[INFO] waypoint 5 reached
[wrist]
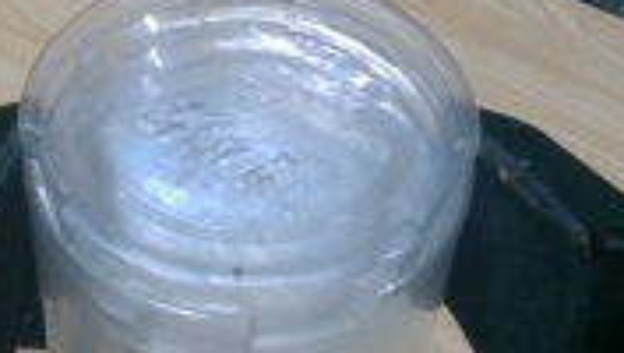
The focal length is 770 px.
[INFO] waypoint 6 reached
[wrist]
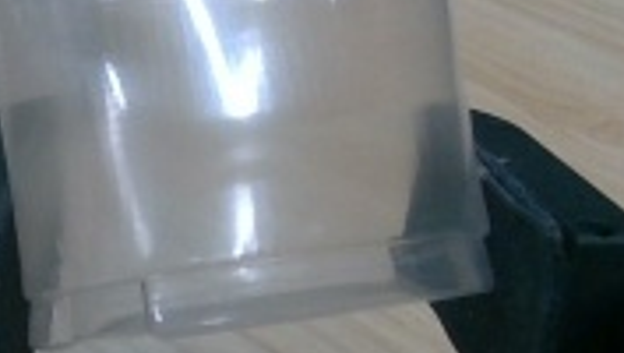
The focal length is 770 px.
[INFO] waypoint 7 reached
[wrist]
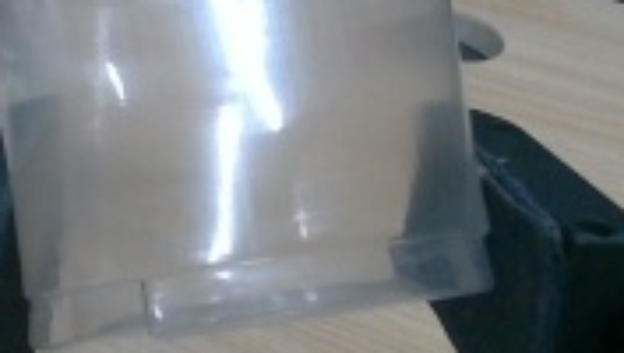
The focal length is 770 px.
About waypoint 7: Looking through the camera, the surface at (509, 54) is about 0.405 meters away.
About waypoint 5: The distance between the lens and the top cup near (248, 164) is 0.088 meters.
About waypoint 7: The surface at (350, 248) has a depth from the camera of 0.079 meters.
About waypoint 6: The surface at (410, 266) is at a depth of 0.083 meters.
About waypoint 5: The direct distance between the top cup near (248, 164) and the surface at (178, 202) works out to 0.010 meters.
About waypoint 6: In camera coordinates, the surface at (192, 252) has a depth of 0.075 meters.
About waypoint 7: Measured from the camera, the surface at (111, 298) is 0.075 meters away.
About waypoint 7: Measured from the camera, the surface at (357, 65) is 0.081 meters away.
